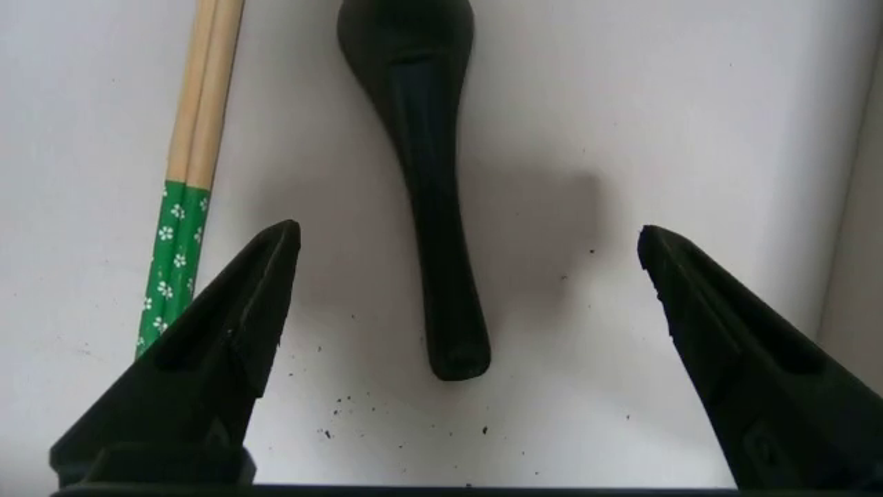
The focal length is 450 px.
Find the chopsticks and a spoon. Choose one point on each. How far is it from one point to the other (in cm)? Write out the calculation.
Chopsticks: pixel (193, 138), depth ≈ 16.1 cm
Spoon: pixel (429, 180), depth ≈ 15.9 cm
Gap across the image ≈ 8.6 cm
Depth gap = 16.1 − 15.9 = 0.2 cm
Straight-line distance = √(gap across the image² + depth gap²) = √(8.6² + 0.2²) = 8.6 cm
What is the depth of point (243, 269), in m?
0.10
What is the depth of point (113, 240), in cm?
16.0
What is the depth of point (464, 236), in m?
0.16
